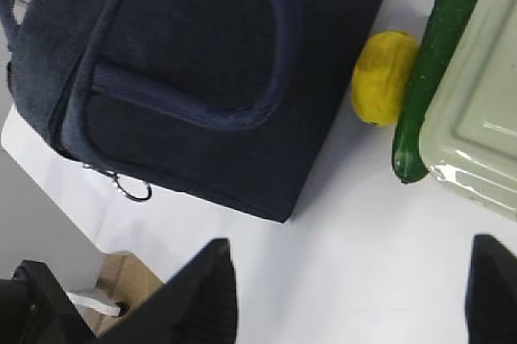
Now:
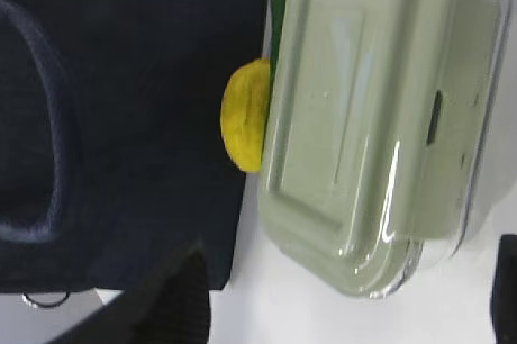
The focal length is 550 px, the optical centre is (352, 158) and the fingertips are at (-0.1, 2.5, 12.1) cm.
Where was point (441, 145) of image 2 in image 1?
out of view
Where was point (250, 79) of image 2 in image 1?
[395, 43]
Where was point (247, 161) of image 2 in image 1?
[376, 111]
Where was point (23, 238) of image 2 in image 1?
[211, 123]
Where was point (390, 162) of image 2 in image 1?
out of view
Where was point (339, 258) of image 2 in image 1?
out of view
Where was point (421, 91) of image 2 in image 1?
out of view
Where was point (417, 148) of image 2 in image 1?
out of view
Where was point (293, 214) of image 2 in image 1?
[477, 151]
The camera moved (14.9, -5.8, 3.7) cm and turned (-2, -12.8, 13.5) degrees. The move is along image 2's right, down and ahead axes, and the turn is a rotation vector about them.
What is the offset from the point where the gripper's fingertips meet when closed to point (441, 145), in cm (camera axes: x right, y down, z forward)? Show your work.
Same point in image 1: out of view, so can't triangulate
Depth by eye ~ 18.8 cm
Right of the camera = (x - centre x) * depth / focal length = (441 - 352) * 18.8 / 550 = 3.0 cm
Down from the camera = (y - centre y) * depth / focal length = (145 - 158) * 18.8 / 550 = -0.4 cm
From the fingertips = (right, down, depth) - fingertips = (3.0, -0.4, 18.8) - (-0.1, 2.5, 12.1) = (3.1, -2.9, 6.7) cm
Between the fingers? no
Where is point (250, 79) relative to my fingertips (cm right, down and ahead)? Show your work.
Same point in image 1: (395, 43)
Lens distortion: small
Without the rotation = (395, 43) rotated by (2, 12.8, -13.5) degrees = (490, -4)
Parallax in x = 490 - 250 = 240 px
Pixels from centre = 490 - 352 = 138 px
Depth = (focal length * move right - pixels from centre * move ahead) / parallax = (550 * 14.9 - 138 * 3.7) / 240 = (8195 - 510.6) / 240 = 7684.4 / 240 = 32.0 cm
Right of the camera = (x - centre x) * depth / focal length = (250 - 352) * 32.0 / 550 = -5.9 cm
Down from the camera = (y - centre y) * depth / focal length = (79 - 158) * 32.0 / 550 = -4.6 cm
From the fingertips = (right, down, depth) - fingertips = (-5.9, -4.6, 32.0) - (-0.1, 2.5, 12.1) = (-5.8, -7.1, 19.9) cm
Between the fingers? no
